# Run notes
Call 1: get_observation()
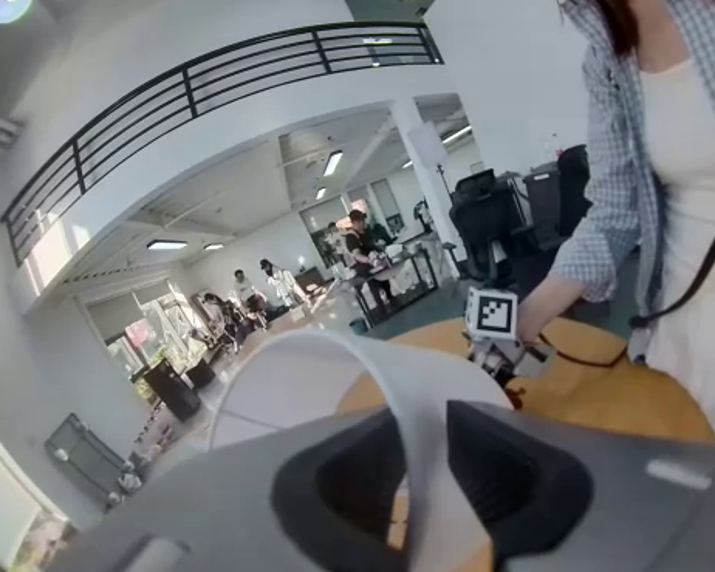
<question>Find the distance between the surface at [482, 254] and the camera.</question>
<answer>roughly 1.53 metres</answer>
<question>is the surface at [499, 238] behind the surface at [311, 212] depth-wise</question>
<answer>no</answer>
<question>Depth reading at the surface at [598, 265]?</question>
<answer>roughly 0.23 metres</answer>
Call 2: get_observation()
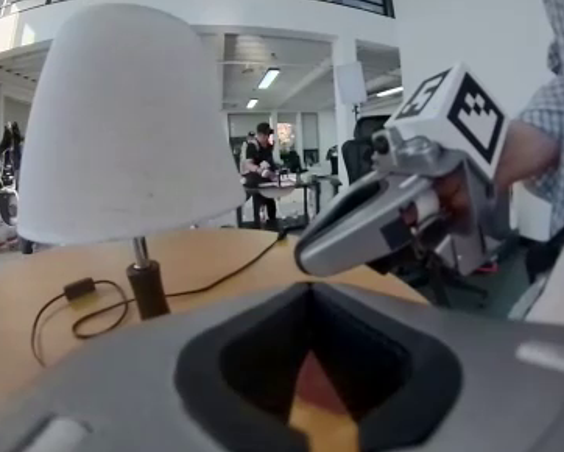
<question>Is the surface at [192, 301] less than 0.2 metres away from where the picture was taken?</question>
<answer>no</answer>
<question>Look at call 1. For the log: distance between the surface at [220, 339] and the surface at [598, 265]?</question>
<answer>roughly 6.35 metres</answer>
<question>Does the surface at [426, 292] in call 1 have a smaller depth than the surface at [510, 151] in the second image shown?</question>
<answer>no</answer>
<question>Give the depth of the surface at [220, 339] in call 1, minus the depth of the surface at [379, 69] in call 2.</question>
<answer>2.01 metres</answer>
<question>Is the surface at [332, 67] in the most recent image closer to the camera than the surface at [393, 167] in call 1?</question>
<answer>yes</answer>
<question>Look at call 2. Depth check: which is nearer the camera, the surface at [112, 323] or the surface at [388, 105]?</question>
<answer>the surface at [112, 323]</answer>
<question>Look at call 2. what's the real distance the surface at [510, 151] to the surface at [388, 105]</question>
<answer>roughly 5.42 metres</answer>
